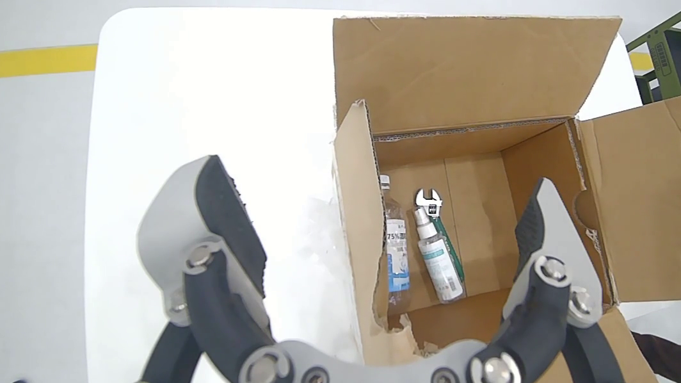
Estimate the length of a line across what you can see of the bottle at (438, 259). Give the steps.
Actual size ≈ 14.2 cm
Opposite edges: (418, 207), (455, 300)
Apparent size = sqrt((455 - 418)^2 + (300 - 207)^2) = 100 px
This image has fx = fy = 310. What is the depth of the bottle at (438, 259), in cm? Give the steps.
Distance = focal length * actual size / apparent size = 310 * 14.2 / 100 = 44.0 cm
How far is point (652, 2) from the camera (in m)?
1.667
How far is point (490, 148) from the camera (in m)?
0.481
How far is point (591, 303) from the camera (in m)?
0.080
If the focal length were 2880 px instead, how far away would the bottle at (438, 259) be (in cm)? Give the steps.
Distance = focal length * actual size / apparent size = 2880 * 14.2 / 100 = 409.0 cm
